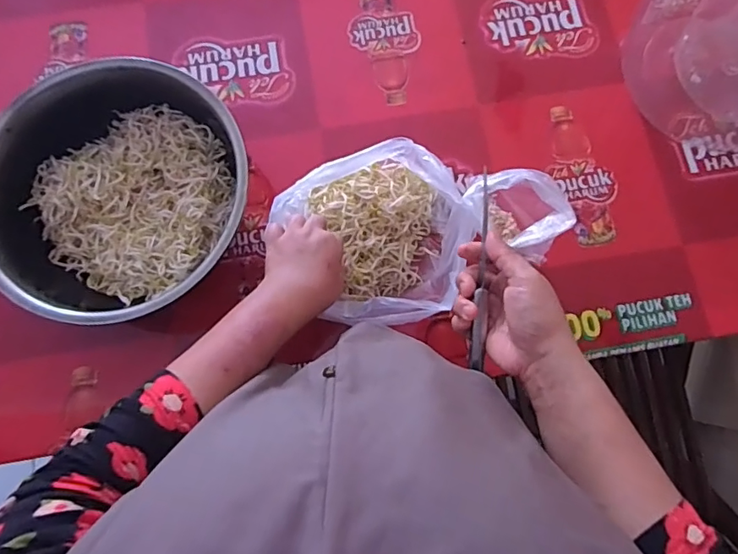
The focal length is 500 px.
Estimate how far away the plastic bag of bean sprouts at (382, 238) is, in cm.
58.5
